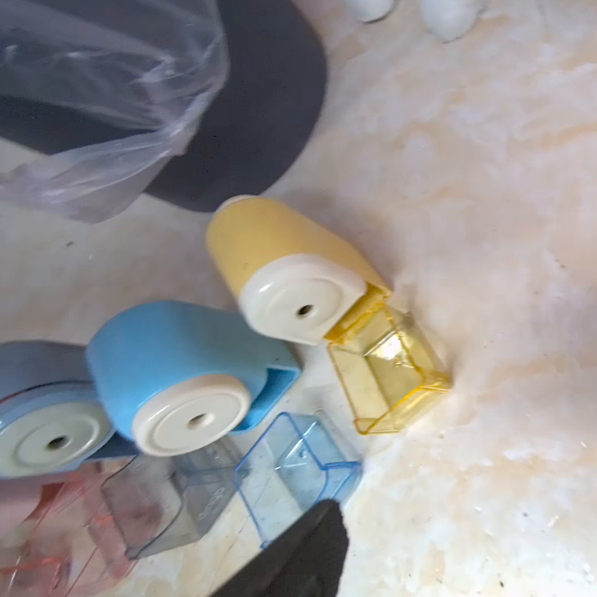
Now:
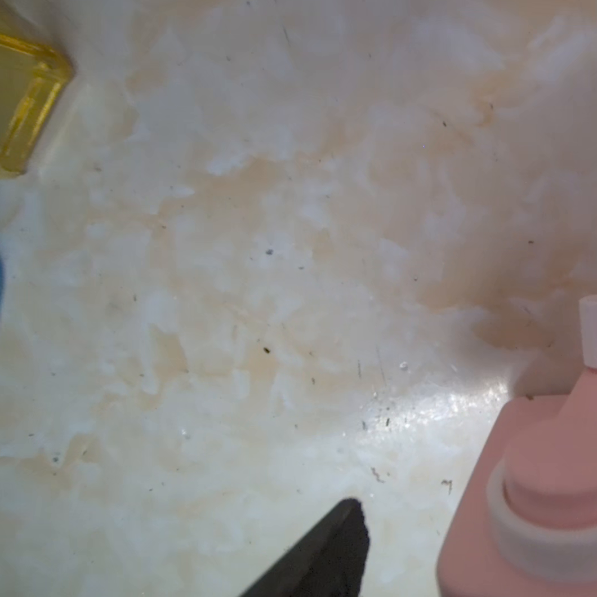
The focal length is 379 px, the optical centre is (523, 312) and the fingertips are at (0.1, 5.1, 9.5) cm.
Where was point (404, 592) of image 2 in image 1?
out of view
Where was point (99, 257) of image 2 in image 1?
[419, 487]
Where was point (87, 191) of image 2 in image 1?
[429, 447]
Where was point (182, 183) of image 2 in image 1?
[486, 457]
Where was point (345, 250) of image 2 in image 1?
[577, 527]
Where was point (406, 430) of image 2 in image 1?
out of view
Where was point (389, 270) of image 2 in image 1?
out of view
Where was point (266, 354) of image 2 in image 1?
[500, 587]
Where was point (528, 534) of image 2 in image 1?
out of view
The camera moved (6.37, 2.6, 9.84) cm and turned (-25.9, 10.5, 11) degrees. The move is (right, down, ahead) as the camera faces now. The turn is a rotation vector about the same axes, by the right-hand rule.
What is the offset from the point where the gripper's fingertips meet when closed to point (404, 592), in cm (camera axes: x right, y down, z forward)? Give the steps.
Match in image 1: out of view, so can't triangulate
Estimated depth ≈ 17.1 cm
Right of the camera ≈ -5.4 cm
Down from the camera ≈ 11.8 cm
From the fingertips = (right, down, depth) - fingertips = (-5.4, 11.8, 17.1) - (0.1, 5.1, 9.5) = (-5.5, 6.7, 7.6) cm
Would the fingertips close on that exact spot? no
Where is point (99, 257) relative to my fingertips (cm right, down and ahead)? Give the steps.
Match in image 1: (419, 487)
Lens distortion: small
With the camera's turn undone = (419, 487) rotated by (25.9, -10.5, -11) degrees = (373, 332)
Disparity in x = 373 - 99 = 274 px
Pixels from centre = 373 - 523 = -150 px
Depth = (focal length · move right - pixels from centre · move ahead) / disparity = (379 · 6.37 - (-150) · 9.84) / 274 = (2414.23 - (-1476)) / 274 = 3890.23 / 274 = 14.2 cm
Right of the camera ≈ -16.0 cm
Down from the camera ≈ -1.9 cm
From the fingertips = (right, down, depth) - fingertips = (-16.0, -1.9, 14.2) - (0.1, 5.1, 9.5) = (-16.1, -7.0, 4.7) cm
Would the fingertips close on that exact spot? no
